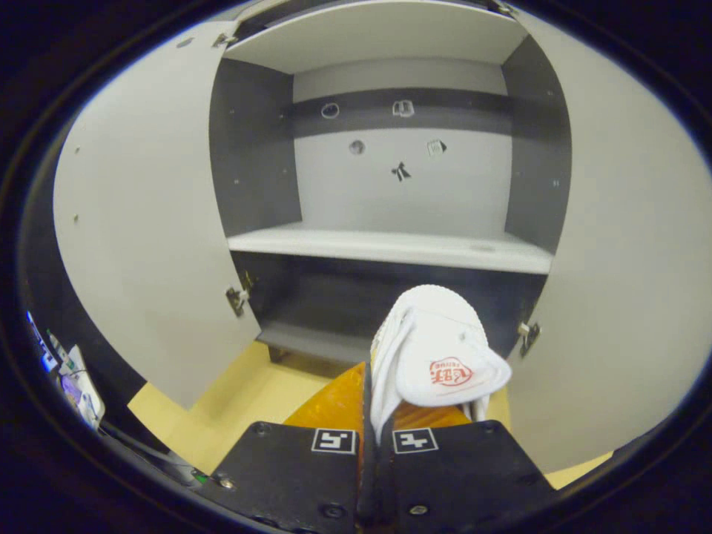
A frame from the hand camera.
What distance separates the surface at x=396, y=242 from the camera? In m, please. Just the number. 0.305
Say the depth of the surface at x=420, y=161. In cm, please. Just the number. 44.0
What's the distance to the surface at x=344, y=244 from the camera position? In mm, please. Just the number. 297
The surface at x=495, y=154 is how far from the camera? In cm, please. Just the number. 37.5
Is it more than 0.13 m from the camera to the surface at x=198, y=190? Yep
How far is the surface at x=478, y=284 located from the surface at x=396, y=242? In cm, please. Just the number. 35.1
